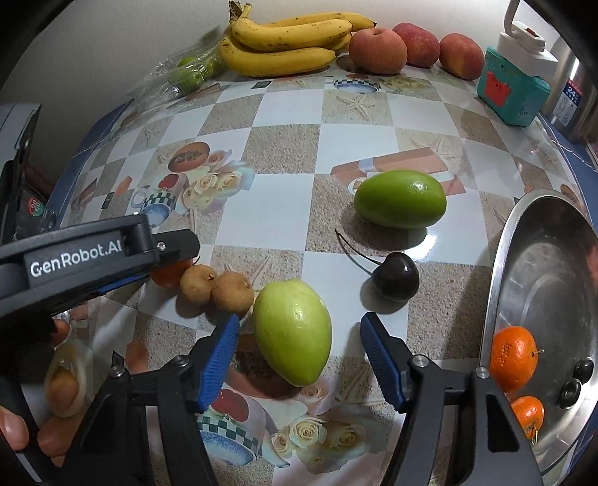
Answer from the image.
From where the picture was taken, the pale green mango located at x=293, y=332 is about 9.6 centimeters away.
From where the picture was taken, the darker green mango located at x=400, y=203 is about 11.4 centimeters away.
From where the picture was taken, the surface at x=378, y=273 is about 11.8 centimeters away.
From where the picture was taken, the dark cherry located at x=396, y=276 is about 11.2 centimeters away.
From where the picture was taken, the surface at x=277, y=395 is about 11.8 centimeters away.
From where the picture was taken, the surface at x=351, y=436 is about 10.2 centimeters away.
